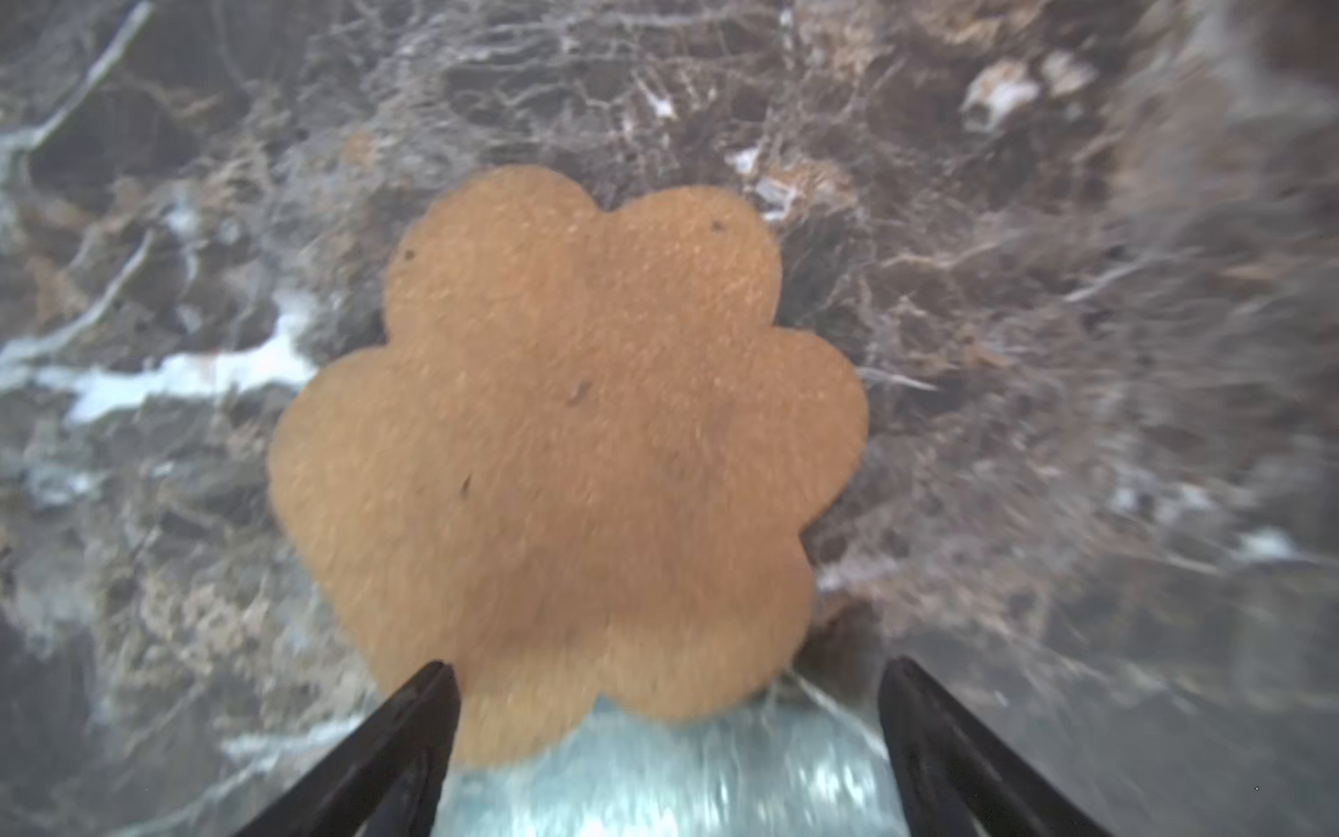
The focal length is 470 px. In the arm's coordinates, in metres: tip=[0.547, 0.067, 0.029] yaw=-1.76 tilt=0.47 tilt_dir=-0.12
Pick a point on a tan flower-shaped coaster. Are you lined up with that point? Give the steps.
Tan flower-shaped coaster: pixel (551, 480)
Where the gripper would land: (661, 660)
Offset right in the image ≈ -0.022 m
Offset up in the image ≈ 0.037 m
Image right, in the arm's axes = (cos(yaw), sin(yaw)) = (cos(-1.76), sin(-1.76)) = (-0.188, -0.982)
Image up, in the arm's axes = (-sin(yaw), cos(yaw)) = (0.982, -0.188)
Move = offset right × image right + offset up × image up = -0.022 × (-0.188, -0.982) + 0.037 × (0.982, -0.188) = (0.040, 0.015) m
Target = tip + move = (0.547, 0.067) + (0.040, 0.015) = (0.587, 0.082) m
Length of the move = √(0.040² + 0.015²) = 0.043 m
Lined up (within 0.02 m)? 0.043 ≥ 0.02, so no
